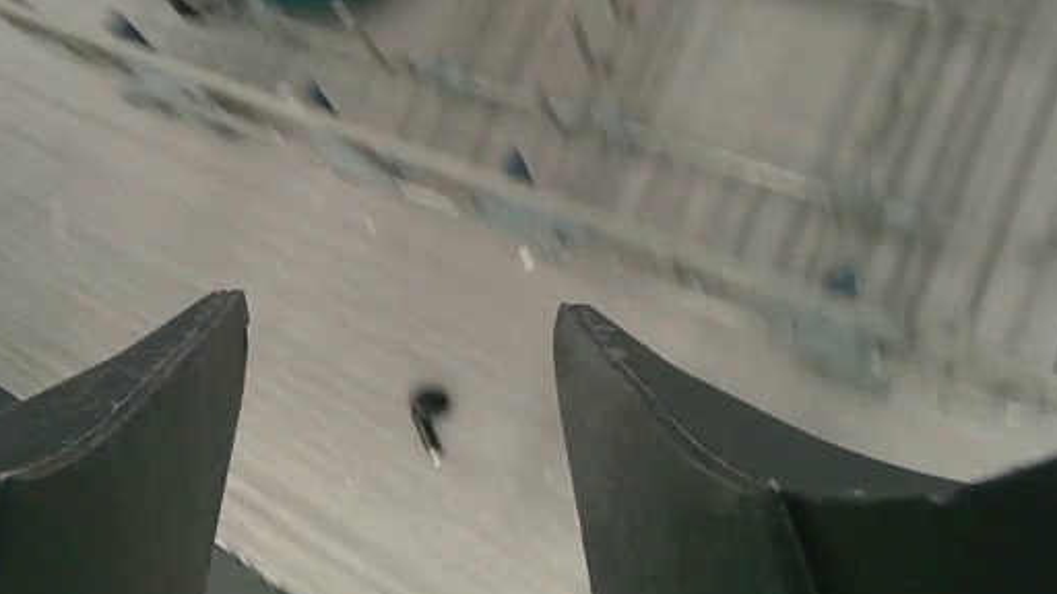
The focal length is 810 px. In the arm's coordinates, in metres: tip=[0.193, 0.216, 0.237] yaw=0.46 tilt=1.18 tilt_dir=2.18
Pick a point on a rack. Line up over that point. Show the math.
Rack: pixel (626, 73)
Going straight down, the gripper lands at: (584, 403)
Gap right in the image ≈ 0.028 m
Gap up in the image ≈ 0.151 m
Image right, in the arm's axes = (cos(yaw), sin(yaw)) = (cos(0.46), sin(0.46)) = (0.896, 0.444)
Image up, in the arm's axes = (-sin(yaw), cos(yaw)) = (-0.444, 0.896)
Move = gap right × image right + gap up × image up = 0.028 × (0.896, 0.444) + 0.151 × (-0.444, 0.896) = (-0.042, 0.148) m
Goal = tip + move = (0.193, 0.216) + (-0.042, 0.148) = (0.151, 0.364) m
Distance to move = √((-0.042)² + 0.148²) = 0.154 m
Lined up before moving (within 0.02 m)? 0.154 ≥ 0.02, so no
